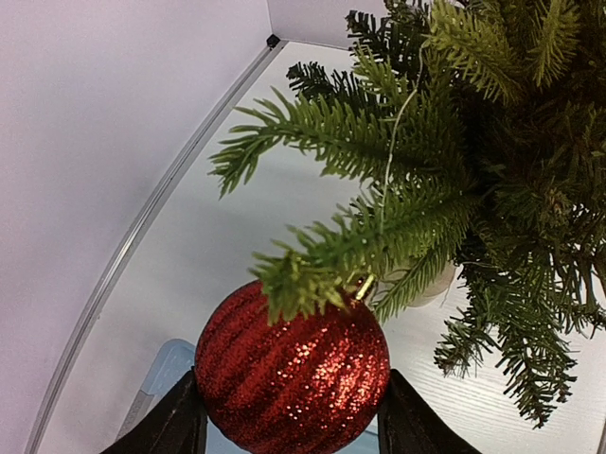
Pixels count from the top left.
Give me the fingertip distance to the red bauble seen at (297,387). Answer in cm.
Approx. 2.8 cm.

